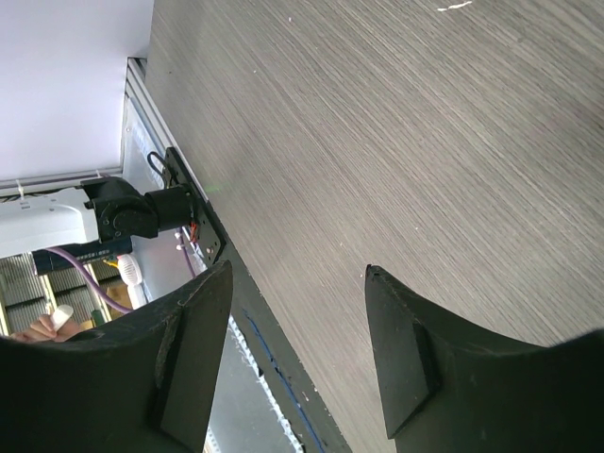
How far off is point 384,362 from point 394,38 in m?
0.230

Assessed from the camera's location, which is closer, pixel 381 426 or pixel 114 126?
pixel 381 426

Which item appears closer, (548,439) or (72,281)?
(548,439)

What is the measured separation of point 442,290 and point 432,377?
0.720ft

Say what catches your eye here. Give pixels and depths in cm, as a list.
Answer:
- desk (396, 142): 27.5 cm

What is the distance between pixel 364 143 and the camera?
0.299 m

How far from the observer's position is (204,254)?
0.580m

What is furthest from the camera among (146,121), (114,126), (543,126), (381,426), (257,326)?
(114,126)

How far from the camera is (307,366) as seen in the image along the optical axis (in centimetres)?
44.1

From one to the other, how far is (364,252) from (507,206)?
5.06 inches

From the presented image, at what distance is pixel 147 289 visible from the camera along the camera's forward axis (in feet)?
2.954

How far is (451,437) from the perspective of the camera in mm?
68

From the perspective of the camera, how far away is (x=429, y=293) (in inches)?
11.17

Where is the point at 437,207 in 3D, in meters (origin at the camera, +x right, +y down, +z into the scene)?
(0.095, -0.014, 0.262)

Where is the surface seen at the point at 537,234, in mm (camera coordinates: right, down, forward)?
(138, 5, 216)

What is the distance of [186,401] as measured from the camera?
0.303 feet

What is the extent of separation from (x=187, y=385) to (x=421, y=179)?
0.727 feet

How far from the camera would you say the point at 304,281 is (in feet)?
1.333
